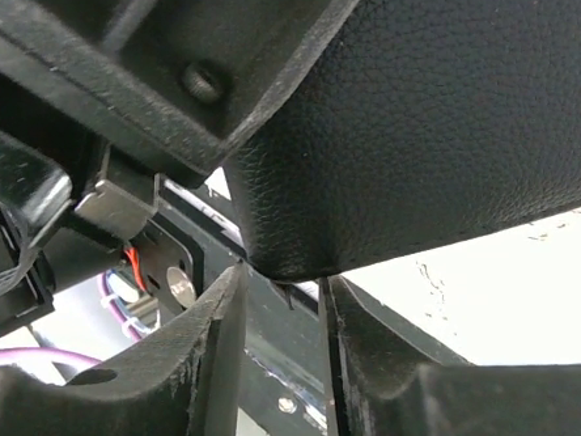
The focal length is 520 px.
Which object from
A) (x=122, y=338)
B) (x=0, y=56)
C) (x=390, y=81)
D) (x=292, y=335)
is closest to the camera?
(x=0, y=56)

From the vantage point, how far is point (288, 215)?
0.11 metres

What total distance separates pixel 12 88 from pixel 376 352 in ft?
0.23

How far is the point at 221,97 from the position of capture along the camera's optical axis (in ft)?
0.27

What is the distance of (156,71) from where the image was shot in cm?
7.5

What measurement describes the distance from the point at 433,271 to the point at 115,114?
155 millimetres

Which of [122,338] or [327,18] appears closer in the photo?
[327,18]

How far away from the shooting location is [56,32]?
65mm

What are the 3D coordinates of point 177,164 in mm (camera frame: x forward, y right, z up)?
(80, -18, 8)

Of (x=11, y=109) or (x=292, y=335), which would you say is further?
(x=292, y=335)

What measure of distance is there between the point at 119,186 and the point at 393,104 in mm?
55

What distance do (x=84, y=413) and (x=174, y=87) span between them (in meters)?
0.05

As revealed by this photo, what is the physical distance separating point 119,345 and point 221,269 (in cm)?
23.4

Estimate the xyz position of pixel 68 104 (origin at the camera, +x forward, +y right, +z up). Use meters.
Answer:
(0.070, -0.030, 0.015)

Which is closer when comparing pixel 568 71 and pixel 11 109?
pixel 11 109

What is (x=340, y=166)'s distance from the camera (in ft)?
0.35

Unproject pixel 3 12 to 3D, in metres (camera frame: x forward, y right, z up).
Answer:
(0.062, -0.035, 0.025)

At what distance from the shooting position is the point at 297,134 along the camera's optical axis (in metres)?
0.10

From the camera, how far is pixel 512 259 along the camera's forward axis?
174 mm

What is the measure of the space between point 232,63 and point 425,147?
4.7cm

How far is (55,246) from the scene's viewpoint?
1.093 ft

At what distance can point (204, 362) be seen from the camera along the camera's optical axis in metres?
0.09

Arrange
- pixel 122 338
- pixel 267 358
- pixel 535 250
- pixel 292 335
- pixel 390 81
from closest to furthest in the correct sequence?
pixel 390 81 < pixel 535 250 < pixel 292 335 < pixel 267 358 < pixel 122 338
